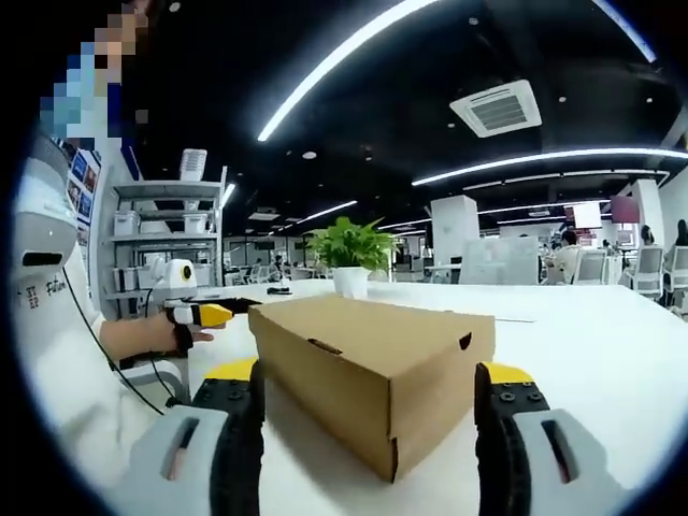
**What's the z-distance of pixel (x=230, y=291) from the camera?**
116 cm

**From where this photo was taken, how far away is pixel (x=248, y=171)?**
355 cm

**Does pixel (x=356, y=174) appear deeper in the image than pixel (x=330, y=119)?**
yes

**Next: pixel (x=345, y=200) or pixel (x=327, y=454), which is closer to the camera?**
pixel (x=327, y=454)

**Looking at this photo, what's the depth of pixel (x=479, y=191)?**
479 cm

**Estimate, in the real 3D scene, the distance from pixel (x=479, y=191) to pixel (x=230, y=291).**
550 cm

